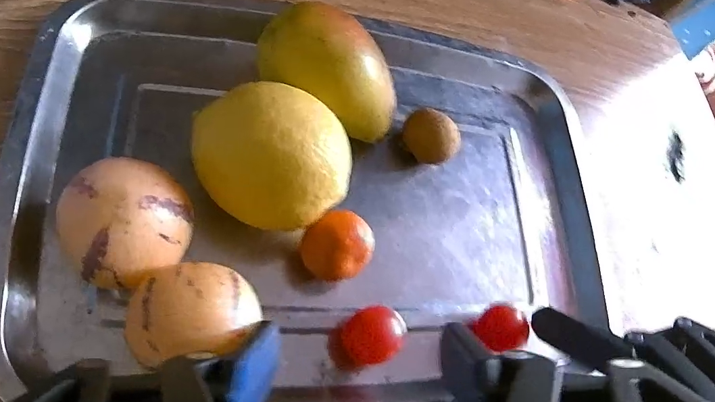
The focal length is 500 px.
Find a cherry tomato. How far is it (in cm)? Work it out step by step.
Position in the image: (371, 336)
Edge pixels: (343, 350), (404, 321)
Size in the image = sqrt((404 - 343)**2 + (350 - 321)**2) = 68 px
Real size ~ 2.7 cm
Distance = focal length * real size / size in the image = 500 * 2.7 / 68 = 19.9 cm
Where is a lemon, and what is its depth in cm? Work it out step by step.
Position in the image: (269, 148)
Edge pixels: (226, 94), (318, 217)
Size in the image = sqrt((318 - 226)**2 + (217 - 94)**2) = 154 px
Real size ~ 5.8 cm
Distance = focal length * real size / size in the image = 500 * 5.8 / 154 = 18.8 cm
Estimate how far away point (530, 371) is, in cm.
9.1
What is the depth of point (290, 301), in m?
0.207
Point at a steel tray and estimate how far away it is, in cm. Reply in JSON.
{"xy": [123, 65], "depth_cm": 21.5}
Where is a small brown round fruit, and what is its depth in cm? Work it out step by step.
Position in the image: (430, 136)
Edge pixels: (410, 115), (451, 157)
Size in the image = sqrt((451 - 410)**2 + (157 - 115)**2) = 59 px
Real size ~ 2.9 cm
Distance = focal length * real size / size in the image = 500 * 2.9 / 59 = 24.6 cm
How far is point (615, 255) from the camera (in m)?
0.288
